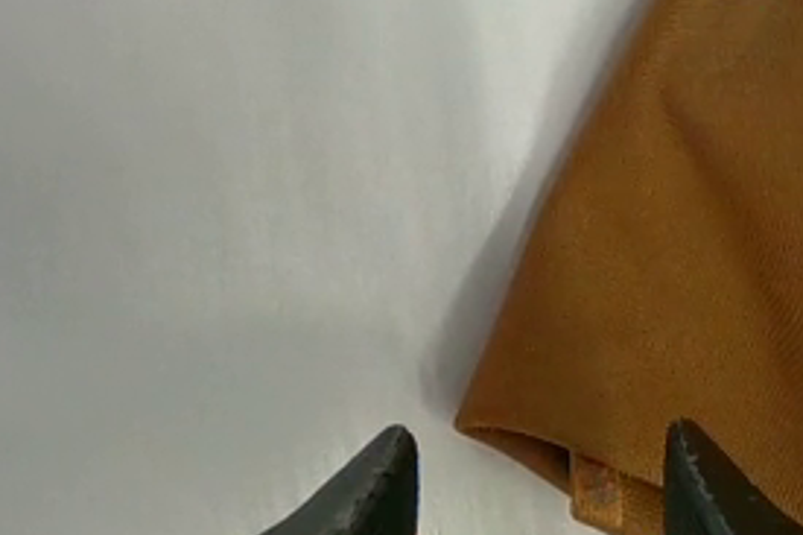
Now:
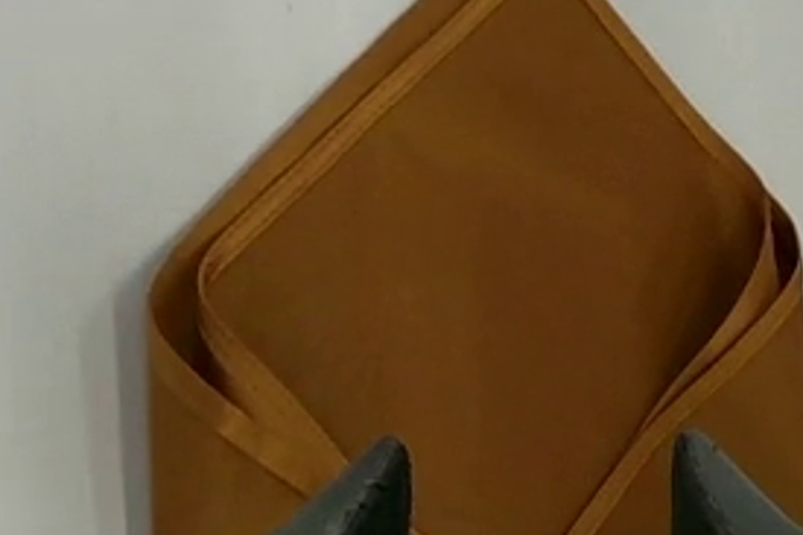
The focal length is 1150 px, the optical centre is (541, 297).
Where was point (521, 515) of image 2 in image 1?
out of view
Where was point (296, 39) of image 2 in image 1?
out of view
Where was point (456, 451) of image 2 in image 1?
out of view
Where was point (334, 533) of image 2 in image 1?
on the gripper
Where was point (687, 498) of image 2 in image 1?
on the gripper
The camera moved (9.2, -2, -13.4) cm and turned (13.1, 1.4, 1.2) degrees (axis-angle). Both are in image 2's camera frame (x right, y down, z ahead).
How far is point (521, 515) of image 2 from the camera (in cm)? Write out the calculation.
In image 1: out of view, so can't triangulate
Depth ≈ 37.8 cm
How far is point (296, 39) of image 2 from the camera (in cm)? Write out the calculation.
In image 1: out of view, so can't triangulate
Depth ≈ 36.3 cm
